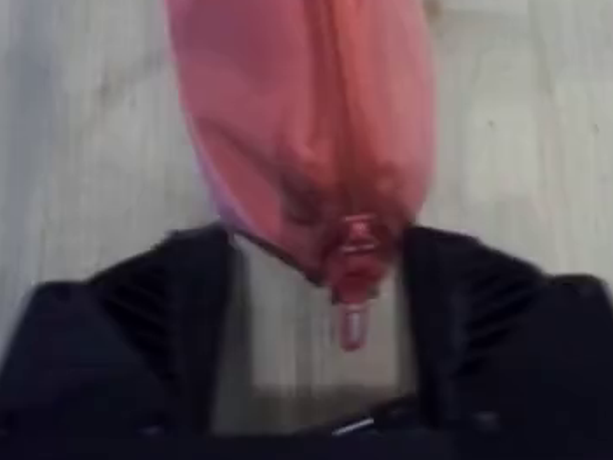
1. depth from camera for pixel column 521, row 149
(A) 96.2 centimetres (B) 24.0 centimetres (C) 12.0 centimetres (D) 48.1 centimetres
(B)
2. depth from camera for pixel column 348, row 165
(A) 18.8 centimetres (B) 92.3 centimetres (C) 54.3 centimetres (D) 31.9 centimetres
(A)
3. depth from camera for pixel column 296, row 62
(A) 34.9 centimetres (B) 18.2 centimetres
(B)
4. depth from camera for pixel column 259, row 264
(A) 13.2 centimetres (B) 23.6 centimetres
(B)
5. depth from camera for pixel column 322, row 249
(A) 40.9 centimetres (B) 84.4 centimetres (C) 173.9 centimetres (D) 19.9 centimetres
(D)
